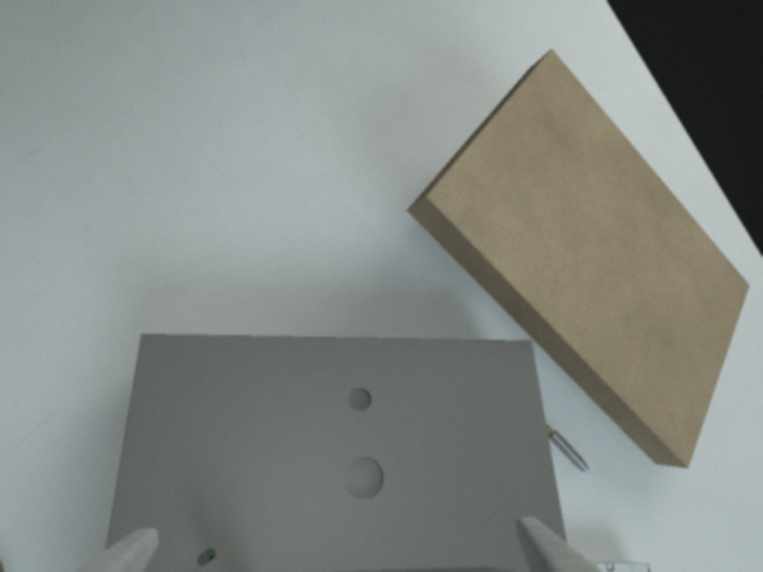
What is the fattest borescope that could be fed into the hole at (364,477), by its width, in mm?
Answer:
18 mm.
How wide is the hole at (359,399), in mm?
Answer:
12 mm.
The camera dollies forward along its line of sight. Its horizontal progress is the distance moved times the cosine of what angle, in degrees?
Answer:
63 deg.
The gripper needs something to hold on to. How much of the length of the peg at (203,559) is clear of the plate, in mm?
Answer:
20 mm.
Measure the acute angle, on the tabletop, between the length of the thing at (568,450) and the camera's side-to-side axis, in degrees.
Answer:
47 deg.
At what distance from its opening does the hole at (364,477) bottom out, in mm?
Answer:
3 mm.
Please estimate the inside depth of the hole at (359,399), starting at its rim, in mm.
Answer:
4 mm.
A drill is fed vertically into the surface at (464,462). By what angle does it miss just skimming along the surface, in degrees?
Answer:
90 deg.
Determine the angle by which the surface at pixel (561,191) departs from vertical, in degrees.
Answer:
72 deg.
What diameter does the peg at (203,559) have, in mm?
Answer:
4 mm.
